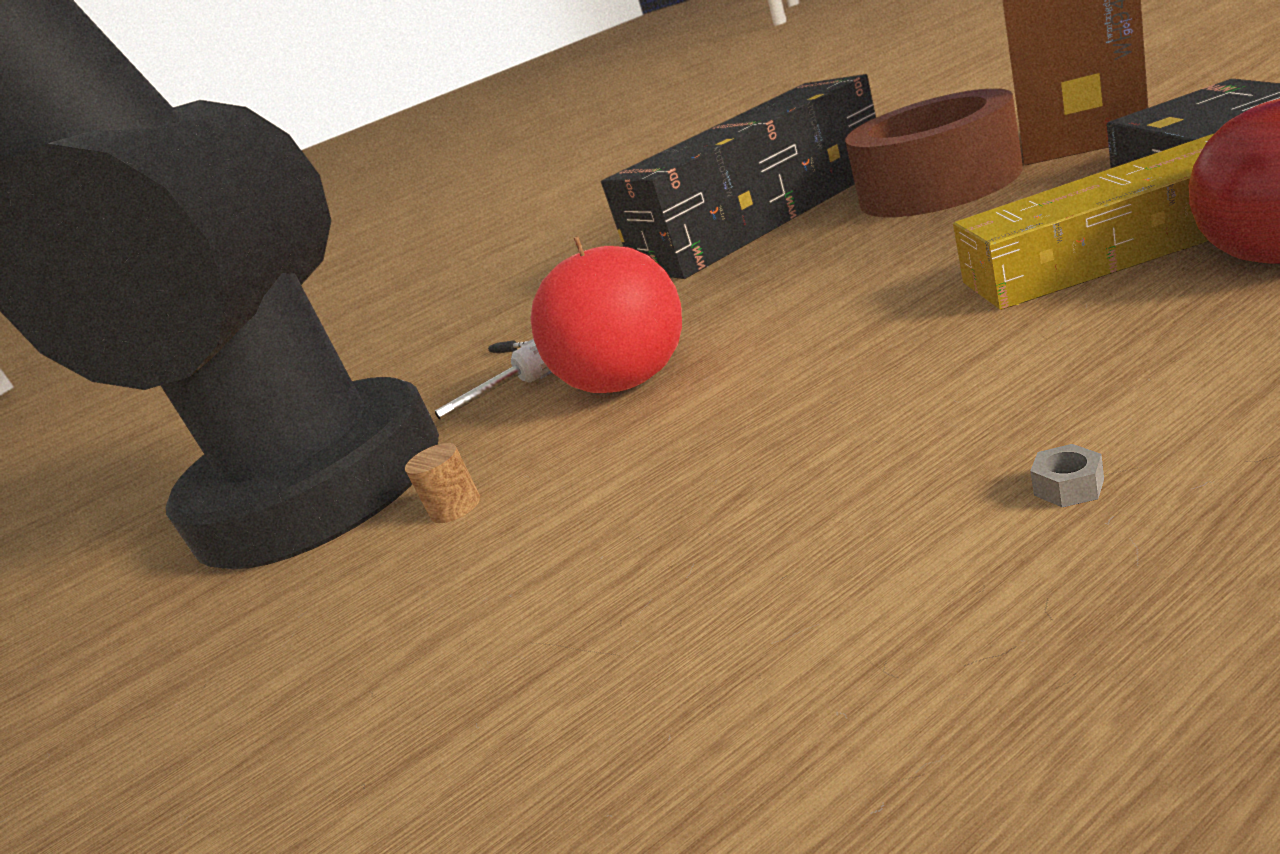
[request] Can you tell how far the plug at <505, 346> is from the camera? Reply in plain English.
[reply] 59.5 cm.
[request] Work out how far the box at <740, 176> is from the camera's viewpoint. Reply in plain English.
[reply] I'd estimate 61.8 cm.
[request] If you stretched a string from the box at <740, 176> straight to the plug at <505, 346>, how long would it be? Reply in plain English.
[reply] 20.3 cm or so.
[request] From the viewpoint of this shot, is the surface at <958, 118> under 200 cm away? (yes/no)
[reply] yes
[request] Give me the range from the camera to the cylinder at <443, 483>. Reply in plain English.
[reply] It's roughly 40.4 cm from the lens.
